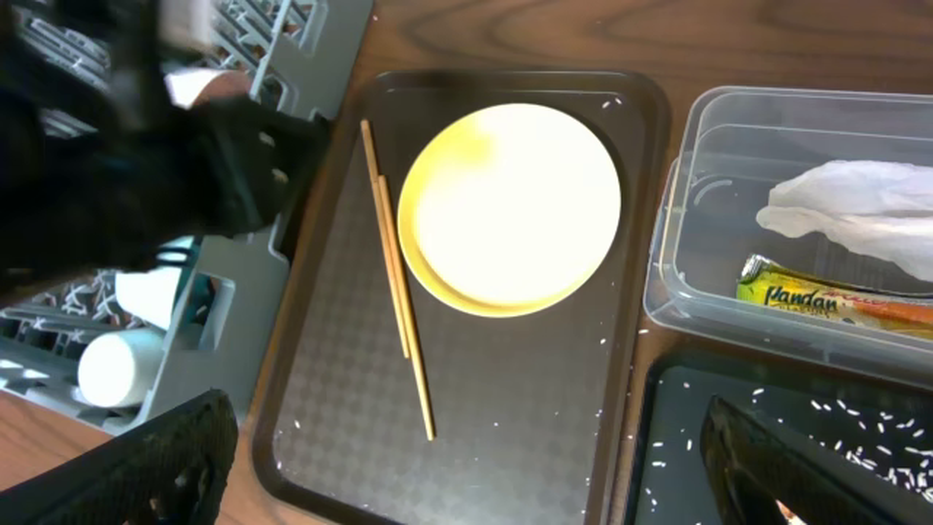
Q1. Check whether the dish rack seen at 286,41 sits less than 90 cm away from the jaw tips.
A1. Yes

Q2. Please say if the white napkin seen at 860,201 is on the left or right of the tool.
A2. right

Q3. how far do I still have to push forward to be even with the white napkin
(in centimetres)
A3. 21.6

